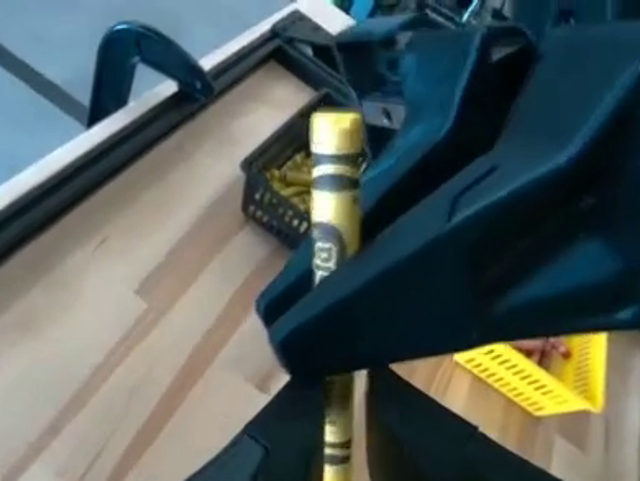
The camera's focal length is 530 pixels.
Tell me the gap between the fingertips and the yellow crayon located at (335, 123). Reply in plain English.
Measured from the fingertips, the yellow crayon located at (335, 123) is 2.1 inches away.
